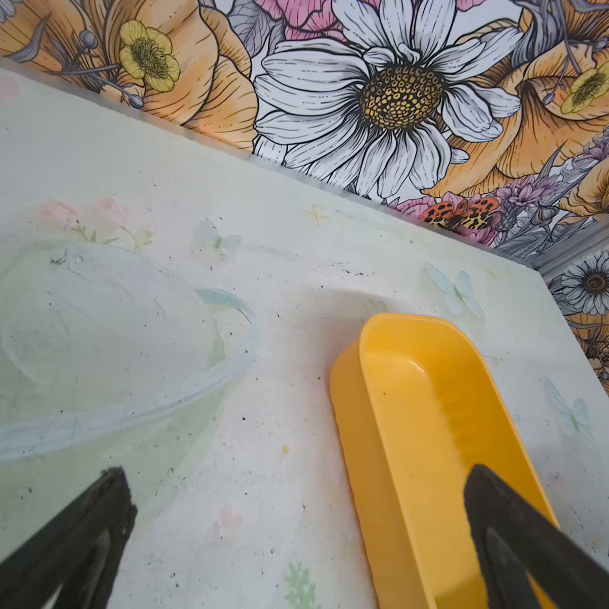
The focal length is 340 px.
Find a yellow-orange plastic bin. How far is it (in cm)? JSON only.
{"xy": [421, 415], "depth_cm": 35.4}
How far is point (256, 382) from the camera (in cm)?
28.3
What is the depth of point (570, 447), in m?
0.46
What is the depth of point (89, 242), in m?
0.27
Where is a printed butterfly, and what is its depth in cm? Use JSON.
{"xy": [469, 214], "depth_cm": 61.9}
